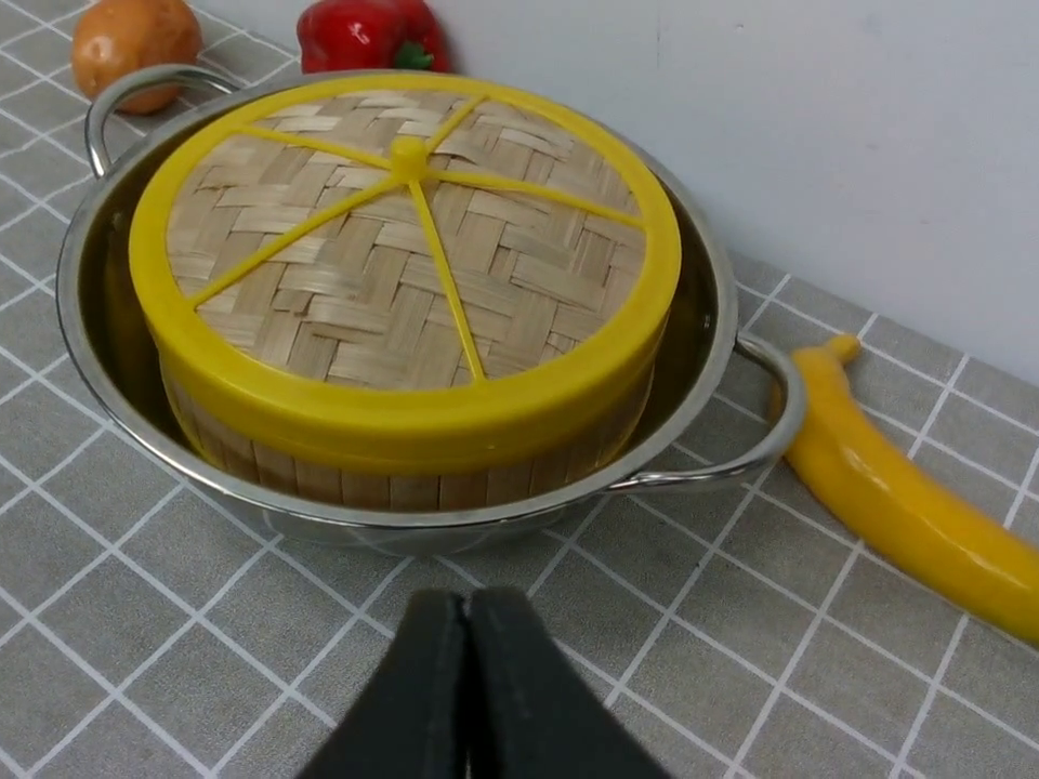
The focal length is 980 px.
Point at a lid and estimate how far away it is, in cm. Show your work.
Pixel: (388, 282)
Endpoints: (132, 272), (678, 272)
Span in pixels = 678 - 132 = 546 px
Real span ~ 21.5 cm
Distance from the camera = focal length * real span / span in pixels = 980 * 21.5 / 546 = 38.6 cm
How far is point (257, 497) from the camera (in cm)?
33.9
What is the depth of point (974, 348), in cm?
51.4
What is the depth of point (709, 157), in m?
0.54
